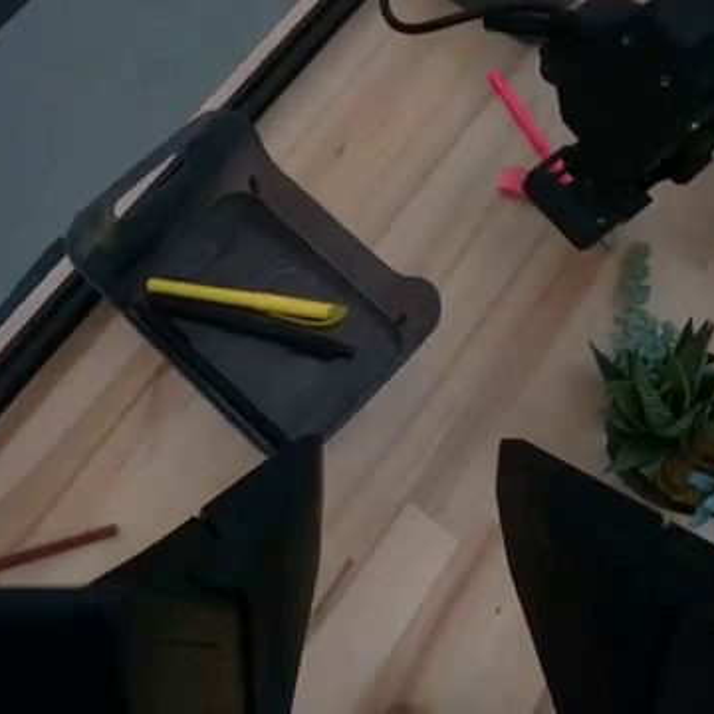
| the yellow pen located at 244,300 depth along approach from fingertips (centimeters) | 33 |
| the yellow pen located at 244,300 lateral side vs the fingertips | left |
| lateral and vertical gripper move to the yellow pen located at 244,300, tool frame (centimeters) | 9 to the left, 5 down |
